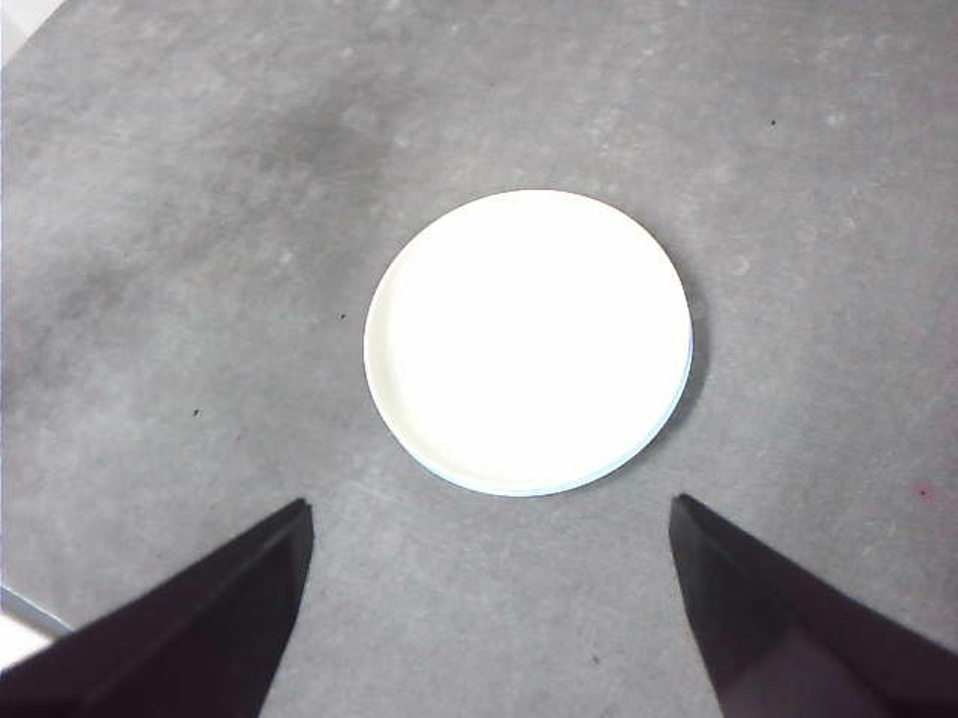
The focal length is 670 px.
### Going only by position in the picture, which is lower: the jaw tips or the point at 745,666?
the point at 745,666

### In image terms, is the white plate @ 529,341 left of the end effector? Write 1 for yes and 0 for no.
0

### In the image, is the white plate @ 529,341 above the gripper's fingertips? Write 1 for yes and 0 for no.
1

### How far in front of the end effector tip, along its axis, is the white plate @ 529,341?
310mm

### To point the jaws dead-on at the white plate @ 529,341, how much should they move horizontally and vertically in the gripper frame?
25mm right, 78mm down

